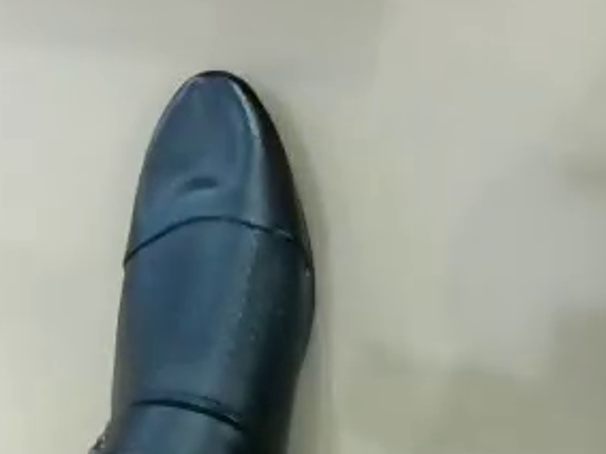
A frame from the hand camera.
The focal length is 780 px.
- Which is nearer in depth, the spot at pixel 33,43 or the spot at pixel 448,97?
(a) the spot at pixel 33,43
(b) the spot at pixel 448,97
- (b) the spot at pixel 448,97
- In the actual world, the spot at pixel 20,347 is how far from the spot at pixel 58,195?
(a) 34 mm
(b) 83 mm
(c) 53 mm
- (b) 83 mm
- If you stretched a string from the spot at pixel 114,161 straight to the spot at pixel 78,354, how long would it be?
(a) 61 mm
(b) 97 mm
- (b) 97 mm
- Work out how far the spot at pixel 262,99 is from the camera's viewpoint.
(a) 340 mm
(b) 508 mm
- (a) 340 mm
